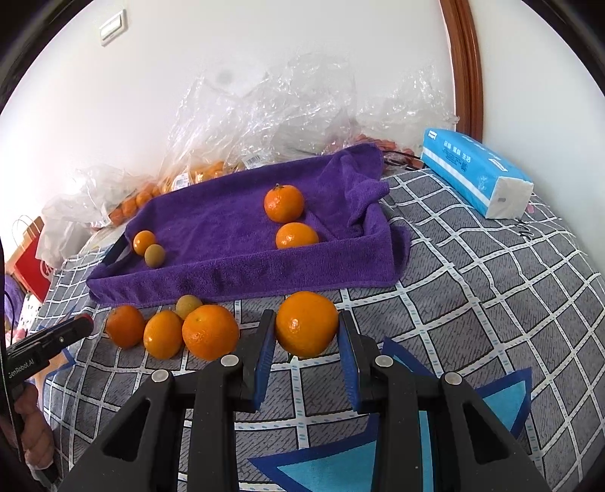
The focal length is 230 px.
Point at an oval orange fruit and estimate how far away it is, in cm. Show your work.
Pixel: (293, 234)
Opposite edges: (275, 237), (315, 231)
Apparent size = sqrt((315 - 275)^2 + (237 - 231)^2) = 40 px
True size ≈ 3.3 cm
Distance from the camera = focal length * true size / apparent size = 230 * 3.3 / 40 = 19.0 cm
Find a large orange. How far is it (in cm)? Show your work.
Pixel: (307, 318)
Opposite edges: (288, 352), (322, 296)
Apparent size = sqrt((322 - 288)^2 + (352 - 296)^2) = 66 px
True size ≈ 3.0 cm
Distance from the camera = focal length * true size / apparent size = 230 * 3.0 / 66 = 10.5 cm
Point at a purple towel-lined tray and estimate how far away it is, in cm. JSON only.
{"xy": [215, 231], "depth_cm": 26.3}
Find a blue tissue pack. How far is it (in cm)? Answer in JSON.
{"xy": [486, 180], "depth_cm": 17.9}
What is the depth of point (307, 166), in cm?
31.3
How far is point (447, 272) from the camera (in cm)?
15.1
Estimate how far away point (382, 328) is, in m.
0.142
